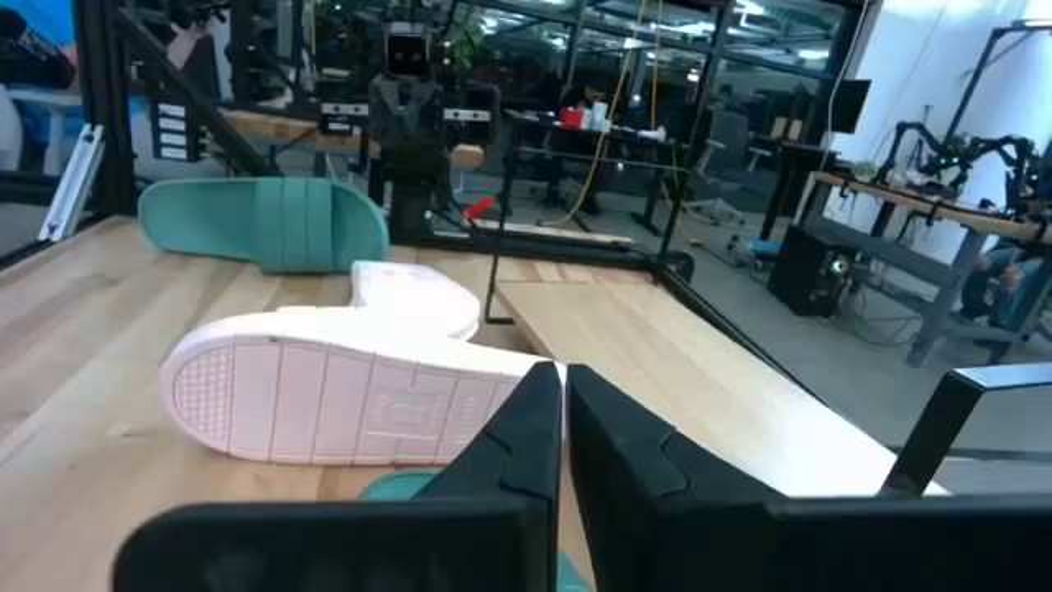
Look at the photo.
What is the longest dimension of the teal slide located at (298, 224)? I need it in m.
about 0.257 m

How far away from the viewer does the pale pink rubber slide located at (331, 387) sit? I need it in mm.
about 301 mm

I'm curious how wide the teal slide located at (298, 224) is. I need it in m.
about 0.097 m

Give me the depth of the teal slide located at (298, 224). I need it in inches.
about 22.2 in

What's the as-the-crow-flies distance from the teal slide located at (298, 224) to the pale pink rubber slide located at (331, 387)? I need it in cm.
about 31.9 cm

